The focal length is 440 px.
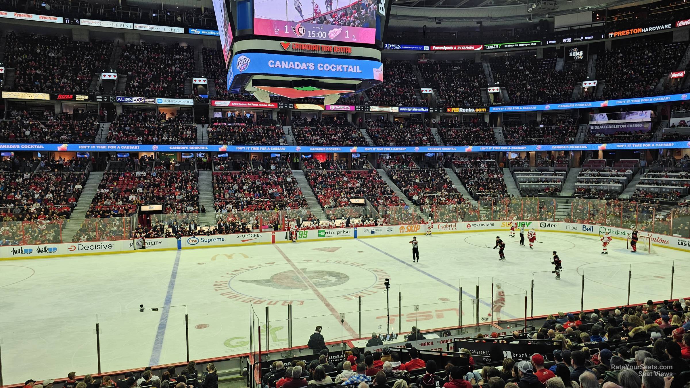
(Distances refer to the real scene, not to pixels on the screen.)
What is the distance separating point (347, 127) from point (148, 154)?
20.1 metres

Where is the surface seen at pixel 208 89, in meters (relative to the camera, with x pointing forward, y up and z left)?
(44.53, 10.68, 14.02)

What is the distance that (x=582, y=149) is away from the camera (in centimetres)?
4319

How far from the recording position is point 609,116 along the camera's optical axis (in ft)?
147

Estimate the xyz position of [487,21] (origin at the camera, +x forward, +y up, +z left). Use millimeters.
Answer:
(54688, 21644, -17868)

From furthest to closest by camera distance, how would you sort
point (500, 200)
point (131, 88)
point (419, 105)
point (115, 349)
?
point (419, 105) > point (131, 88) > point (500, 200) > point (115, 349)

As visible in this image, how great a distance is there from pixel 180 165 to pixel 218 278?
2362cm

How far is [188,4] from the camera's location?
154 feet

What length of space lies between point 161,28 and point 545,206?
3853 centimetres

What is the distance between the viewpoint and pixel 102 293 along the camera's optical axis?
16.8 meters

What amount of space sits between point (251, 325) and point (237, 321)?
141 inches

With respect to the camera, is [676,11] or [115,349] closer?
[115,349]

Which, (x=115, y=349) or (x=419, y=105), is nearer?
(x=115, y=349)

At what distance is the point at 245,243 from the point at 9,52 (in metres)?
30.2

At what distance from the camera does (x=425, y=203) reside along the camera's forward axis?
117ft

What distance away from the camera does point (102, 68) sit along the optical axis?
42219 mm

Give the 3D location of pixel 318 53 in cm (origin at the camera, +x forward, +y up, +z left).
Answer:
(1609, 521, 96)

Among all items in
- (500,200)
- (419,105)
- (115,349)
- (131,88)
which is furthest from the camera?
(419,105)

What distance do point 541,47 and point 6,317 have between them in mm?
55279

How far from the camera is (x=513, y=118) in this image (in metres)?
52.2

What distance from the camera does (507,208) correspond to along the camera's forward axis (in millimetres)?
33844

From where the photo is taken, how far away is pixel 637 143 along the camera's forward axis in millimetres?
39625
